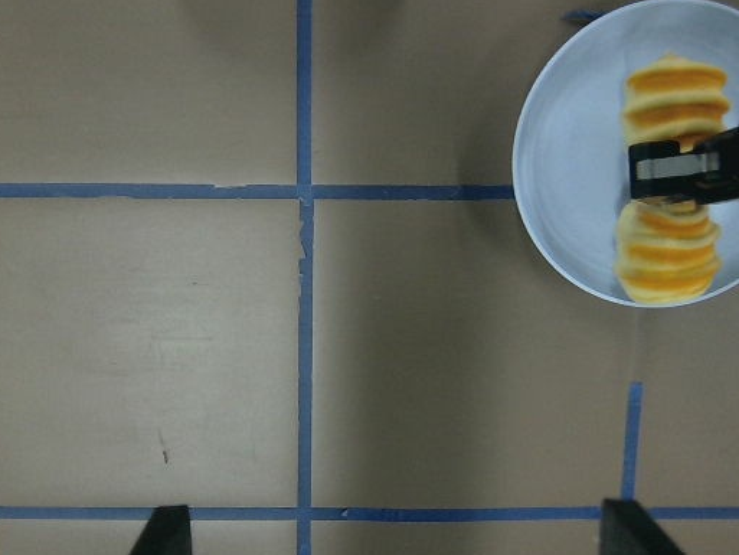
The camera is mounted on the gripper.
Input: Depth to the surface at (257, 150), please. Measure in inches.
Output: 17.9 inches.
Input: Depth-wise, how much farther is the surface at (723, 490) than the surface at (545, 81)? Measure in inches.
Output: 3.0 inches.
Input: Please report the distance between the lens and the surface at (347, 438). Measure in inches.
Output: 19.3 inches.
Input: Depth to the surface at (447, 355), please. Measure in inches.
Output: 19.0 inches.
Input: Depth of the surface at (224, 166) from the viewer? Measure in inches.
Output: 18.0 inches.
